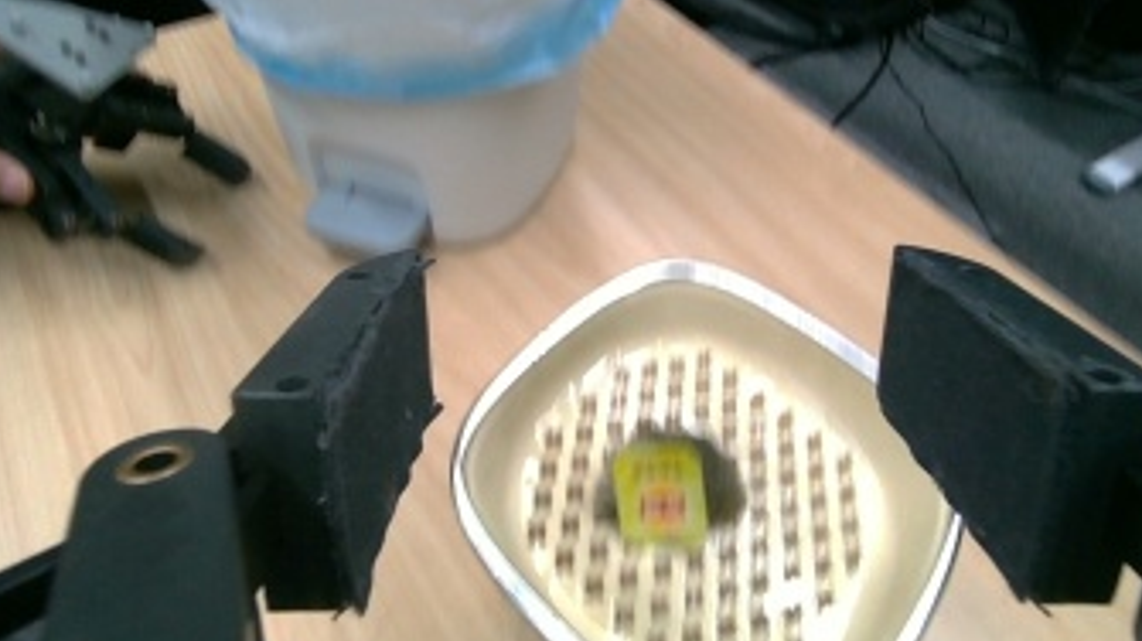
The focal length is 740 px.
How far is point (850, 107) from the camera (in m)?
1.679
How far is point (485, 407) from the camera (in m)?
0.241
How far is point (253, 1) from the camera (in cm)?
33.5
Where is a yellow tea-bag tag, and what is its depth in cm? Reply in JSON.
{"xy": [656, 465], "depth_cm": 25.0}
